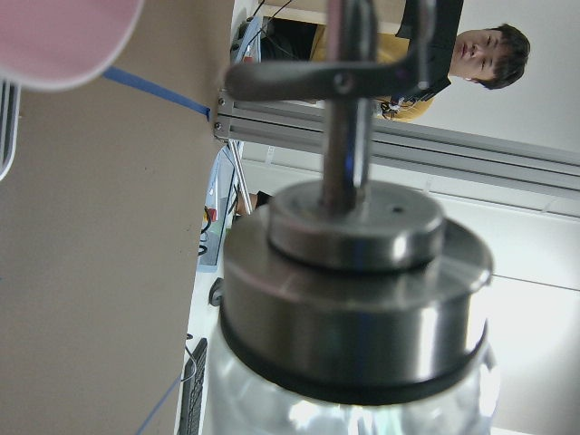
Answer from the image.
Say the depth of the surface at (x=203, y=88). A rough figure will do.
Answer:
52 cm
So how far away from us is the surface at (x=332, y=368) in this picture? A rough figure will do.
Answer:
15 cm
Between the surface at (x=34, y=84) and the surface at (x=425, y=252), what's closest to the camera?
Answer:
the surface at (x=34, y=84)
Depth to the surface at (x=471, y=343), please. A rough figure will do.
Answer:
19 cm
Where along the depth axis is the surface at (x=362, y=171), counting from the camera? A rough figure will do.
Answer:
18 cm
